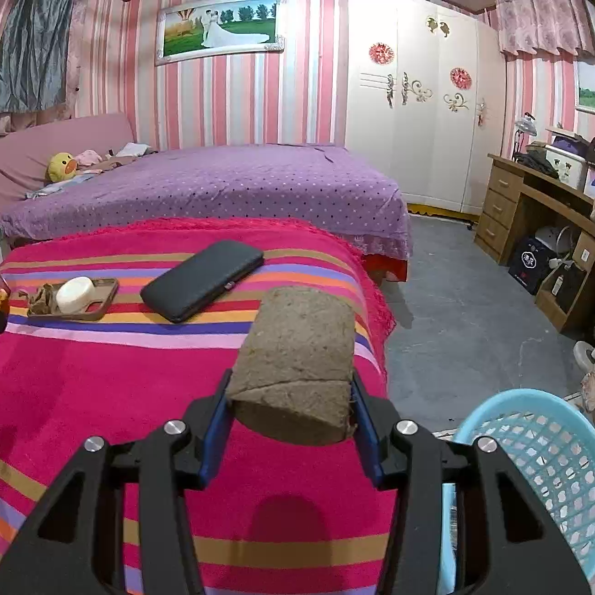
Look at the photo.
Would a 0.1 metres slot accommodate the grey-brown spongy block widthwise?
Yes

